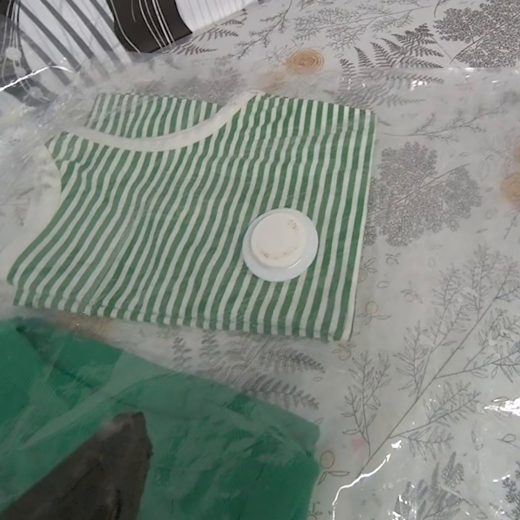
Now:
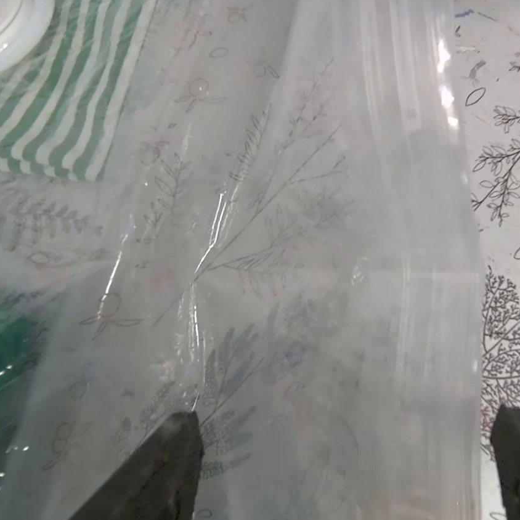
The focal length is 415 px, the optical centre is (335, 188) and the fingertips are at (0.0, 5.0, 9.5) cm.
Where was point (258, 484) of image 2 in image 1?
out of view
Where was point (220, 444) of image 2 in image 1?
out of view
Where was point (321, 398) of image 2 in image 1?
out of view
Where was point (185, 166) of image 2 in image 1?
[368, 362]
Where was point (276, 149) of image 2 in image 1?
[426, 352]
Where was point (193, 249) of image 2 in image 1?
[378, 422]
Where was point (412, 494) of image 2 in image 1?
out of view
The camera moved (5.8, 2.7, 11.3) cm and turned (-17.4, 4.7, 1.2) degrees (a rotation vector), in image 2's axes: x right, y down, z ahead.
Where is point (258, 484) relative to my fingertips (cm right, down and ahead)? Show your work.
Same point in image 1: out of view, so can't triangulate
Estimated depth ≈ 13.3 cm
Right of the camera ≈ -2.5 cm
Down from the camera ≈ 8.9 cm
From the fingertips = (right, down, depth) - fingertips = (-2.5, 8.9, 13.3) - (0.0, 5.0, 9.5) = (-2.5, 3.9, 3.8) cm
Would closing now pinch that exact spot? no
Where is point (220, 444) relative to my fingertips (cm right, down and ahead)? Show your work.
Same point in image 1: out of view, so can't triangulate
Estimated depth ≈ 13.6 cm
Right of the camera ≈ -3.8 cm
Down from the camera ≈ 7.9 cm
From the fingertips = (right, down, depth) - fingertips = (-3.8, 7.9, 13.6) - (0.0, 5.0, 9.5) = (-3.8, 2.9, 4.1) cm
Would closing now pinch that exact spot? no
